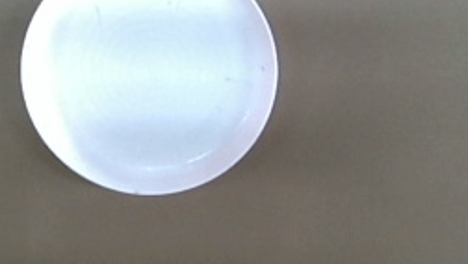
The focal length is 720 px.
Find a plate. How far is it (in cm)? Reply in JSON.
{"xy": [149, 66], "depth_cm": 53.5}
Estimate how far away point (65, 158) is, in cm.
53.5
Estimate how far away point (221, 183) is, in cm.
56.0
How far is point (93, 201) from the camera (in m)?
0.560
